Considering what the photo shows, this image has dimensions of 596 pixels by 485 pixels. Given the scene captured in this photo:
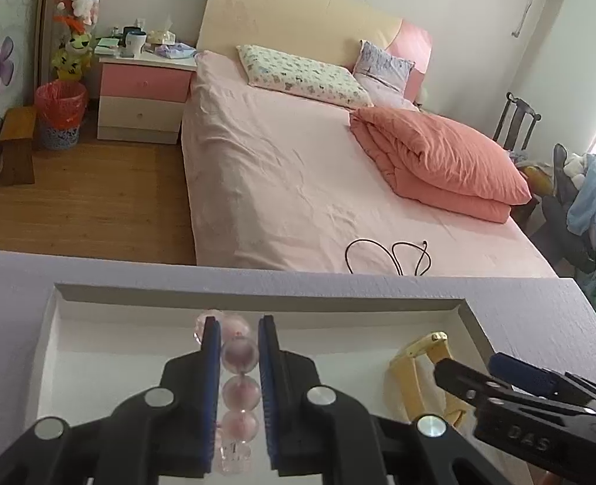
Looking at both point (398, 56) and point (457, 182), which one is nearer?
point (457, 182)

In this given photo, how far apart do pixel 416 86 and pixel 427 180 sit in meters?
1.40

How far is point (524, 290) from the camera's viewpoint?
448 millimetres

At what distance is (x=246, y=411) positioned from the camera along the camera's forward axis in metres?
0.11

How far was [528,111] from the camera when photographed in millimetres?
2181

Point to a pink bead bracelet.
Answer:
(240, 388)

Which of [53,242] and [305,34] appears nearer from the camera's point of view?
[53,242]

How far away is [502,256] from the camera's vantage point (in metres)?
1.20

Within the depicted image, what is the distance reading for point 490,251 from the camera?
1.19 meters

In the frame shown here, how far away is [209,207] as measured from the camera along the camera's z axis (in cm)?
107.2

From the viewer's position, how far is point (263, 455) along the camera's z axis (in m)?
0.17

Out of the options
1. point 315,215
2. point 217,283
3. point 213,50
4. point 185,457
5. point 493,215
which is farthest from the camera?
point 213,50

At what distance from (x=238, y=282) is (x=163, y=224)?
3.818 feet

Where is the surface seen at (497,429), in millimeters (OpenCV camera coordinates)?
(95, 83, 130)

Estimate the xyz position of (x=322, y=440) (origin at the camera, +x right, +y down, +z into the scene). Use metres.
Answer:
(0.007, 0.042, 0.069)

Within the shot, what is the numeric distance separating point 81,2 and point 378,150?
1513 millimetres

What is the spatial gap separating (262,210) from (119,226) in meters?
0.68

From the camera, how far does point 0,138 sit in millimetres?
1023
